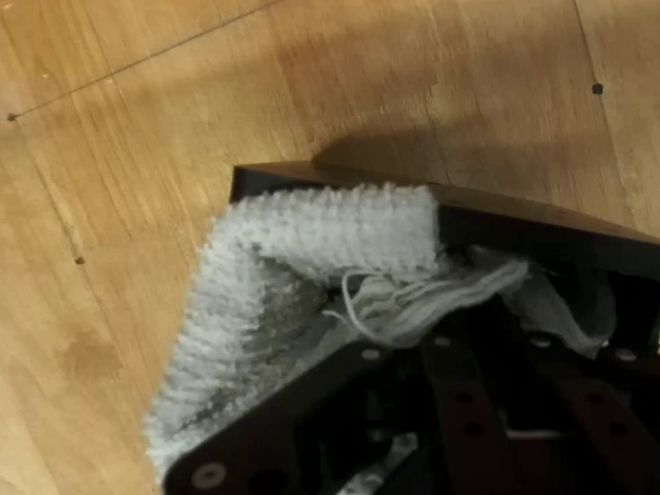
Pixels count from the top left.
Of point <130, 130> and point <579, 394>, which has the smaller depth? -> point <579, 394>
Using depth, how far is point <130, 130> from point <235, 150>? Report lengths in cm. -> 5.9 cm
How far is point <20, 141> from me, looking through this camera? Report lengths in cm. -> 29.8 cm
In the actual world, point <122, 176> is how far from point <327, 52>? Report lengths in cm. -> 13.4 cm
distance from camera to point <122, 176>? Report lengths in cm. -> 29.4 cm
In three-dimensional space, how far apart are point <20, 141> and point <579, 394>? Report lengths in cm. -> 31.3 cm
What's the range from the camera to point <235, 150>? Report lengths in cm. -> 28.2 cm
From the camera, how far is point <550, 36>? Report lengths in cm. -> 24.9 cm
